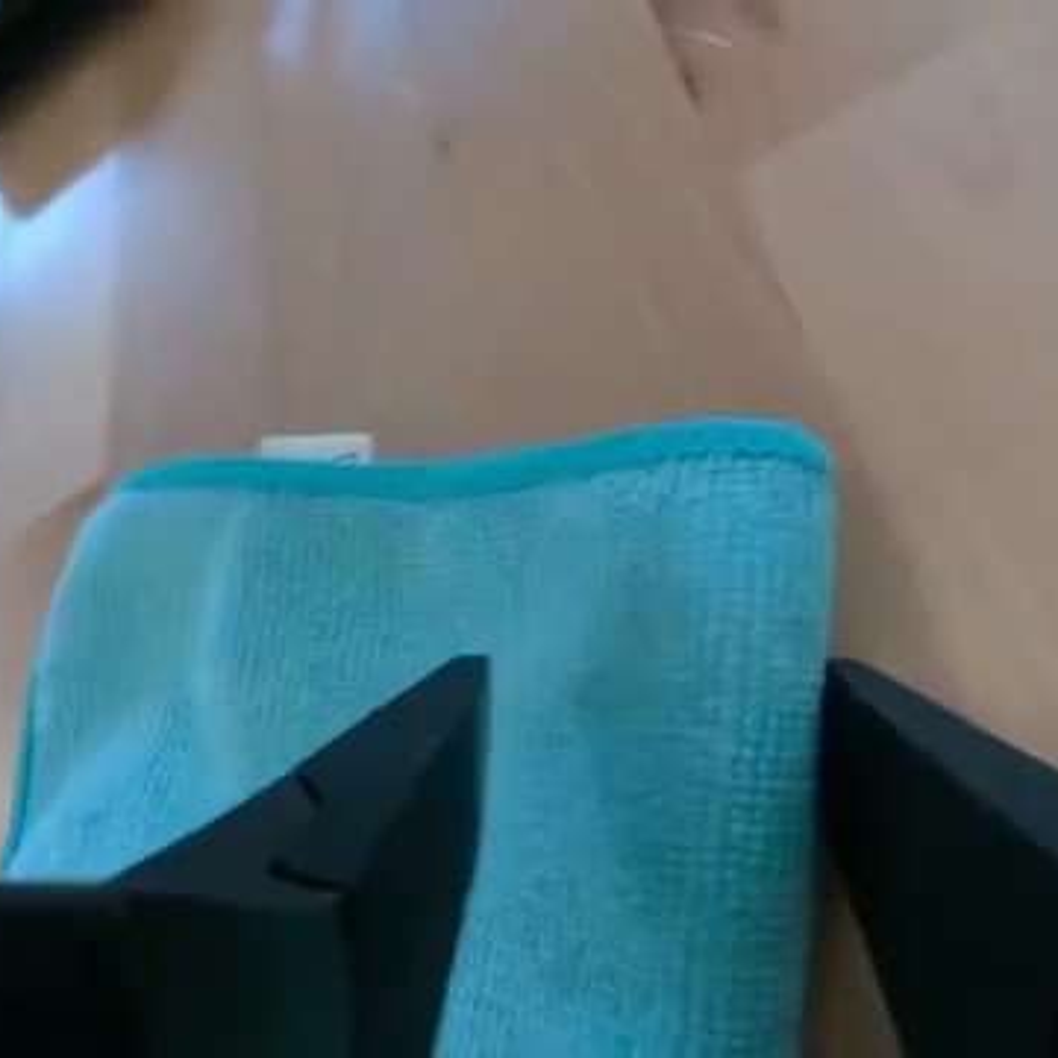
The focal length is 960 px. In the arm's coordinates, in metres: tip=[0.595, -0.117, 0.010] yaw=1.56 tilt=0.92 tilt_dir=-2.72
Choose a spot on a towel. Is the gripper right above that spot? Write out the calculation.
Towel: at (609, 559)
Spot straight below the gripper: (663, 705)
Offset right in the picture ≈ -0.004 m
Offset up in the picture ≈ 0.018 m
Picture right, in the arm's axes = (cos(yaw), sin(yaw)) = (cos(1.56), sin(1.56)) = (0.011, 1.000)
Picture up, in the arm's axes = (-sin(yaw), cos(yaw)) = (-1.000, 0.011)
Move = offset right × picture right + offset up × picture up = -0.004 × (0.011, 1.000) + 0.018 × (-1.000, 0.011) = (-0.018, -0.004) m
New position = tip + move = (0.595, -0.117) + (-0.018, -0.004) = (0.577, -0.121) m
Length of the move = √((-0.018)² + (-0.004)²) = 0.018 m
Lined up (within 0.02 m)? 0.018 < 0.02, so yes
